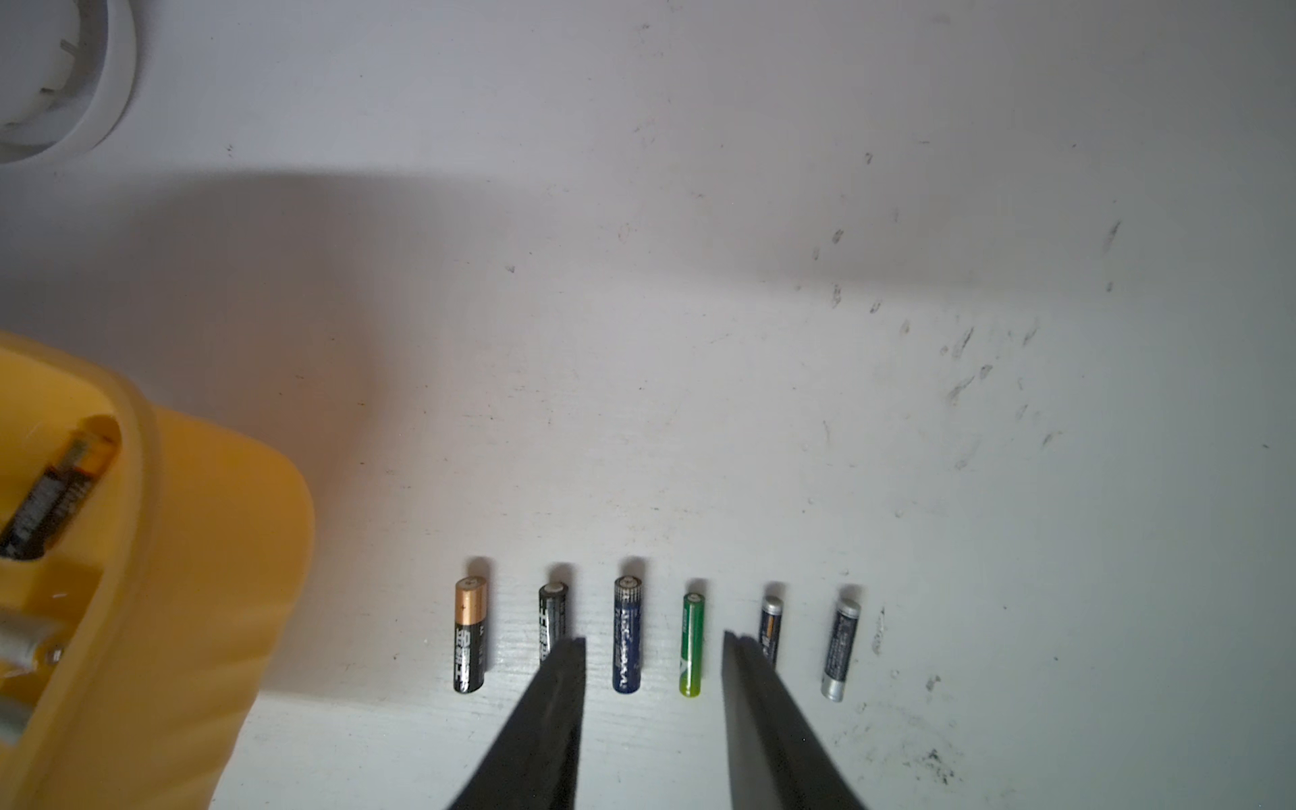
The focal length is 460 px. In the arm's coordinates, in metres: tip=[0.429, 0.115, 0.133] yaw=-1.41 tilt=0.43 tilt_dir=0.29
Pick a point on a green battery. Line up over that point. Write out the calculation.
Green battery: pixel (690, 634)
Where the gripper would land: (664, 507)
Gap right in the picture ≈ 0.013 m
Gap up in the picture ≈ -0.053 m
Picture right, in the arm's axes = (cos(yaw), sin(yaw)) = (cos(-1.41), sin(-1.41)) = (0.160, -0.987)
Picture up, in the arm's axes = (-sin(yaw), cos(yaw)) = (0.987, 0.160)
Move = gap right × picture right + gap up × picture up = 0.013 × (0.160, -0.987) + (-0.053) × (0.987, 0.160) = (-0.050, -0.021) m
Target = tip + move = (0.429, 0.115) + (-0.050, -0.021) = (0.379, 0.094) m
Distance to move = √((-0.050)² + (-0.021)²) = 0.054 m
Lined up to begin with (within 0.02 m)? 0.054 ≥ 0.02, so no
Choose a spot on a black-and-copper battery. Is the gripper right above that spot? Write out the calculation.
Black-and-copper battery: pixel (470, 588)
Where the gripper would land: (664, 507)
Gap right in the picture ≈ -0.090 m
Gap up in the picture ≈ -0.034 m
Picture right, in the arm's axes = (cos(yaw), sin(yaw)) = (cos(-1.41), sin(-1.41)) = (0.160, -0.987)
Picture up, in the arm's axes = (-sin(yaw), cos(yaw)) = (0.987, 0.160)
Move = gap right × picture right + gap up × picture up = -0.090 × (0.160, -0.987) + (-0.034) × (0.987, 0.160) = (-0.048, 0.083) m
Target = tip + move = (0.429, 0.115) + (-0.048, 0.083) = (0.381, 0.198) m
Distance to move = √((-0.048)² + 0.083²) = 0.096 m
Lined up (within 0.02 m)? 0.096 ≥ 0.02, so no
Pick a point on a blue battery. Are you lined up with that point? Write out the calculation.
Blue battery: pixel (628, 592)
Where the gripper would land: (664, 507)
Gap right in the picture ≈ -0.016 m
Gap up in the picture ≈ -0.034 m
Picture right, in the arm's axes = (cos(yaw), sin(yaw)) = (cos(-1.41), sin(-1.41)) = (0.160, -0.987)
Picture up, in the arm's axes = (-sin(yaw), cos(yaw)) = (0.987, 0.160)
Move = gap right × picture right + gap up × picture up = -0.016 × (0.160, -0.987) + (-0.034) × (0.987, 0.160) = (-0.036, 0.010) m
Target = tip + move = (0.429, 0.115) + (-0.036, 0.010) = (0.393, 0.125) m
Distance to move = √((-0.036)² + 0.010²) = 0.037 m
Lined up (within 0.02 m)? 0.037 ≥ 0.02, so no
